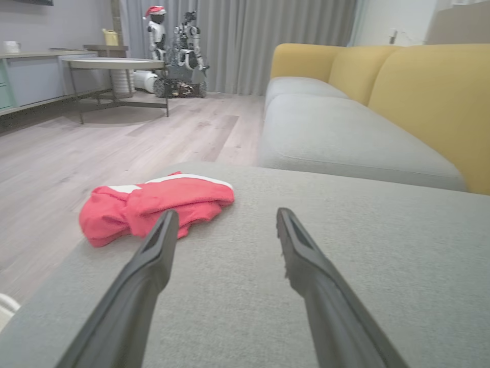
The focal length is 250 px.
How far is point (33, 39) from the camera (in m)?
2.154
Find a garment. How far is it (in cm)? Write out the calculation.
Position in the image: (154, 204)
Endpoints: (79, 224), (233, 194)
Size in pixels = √((233 − 79)² + (224 − 194)²) = 157 px
Actual size ≈ 21.2 cm
Distance from the camera = focal length × actual size ÷ size in pixels = 250 × 21.2 ÷ 157 = 33.8 cm
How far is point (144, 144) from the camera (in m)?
1.677
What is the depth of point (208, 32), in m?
3.473
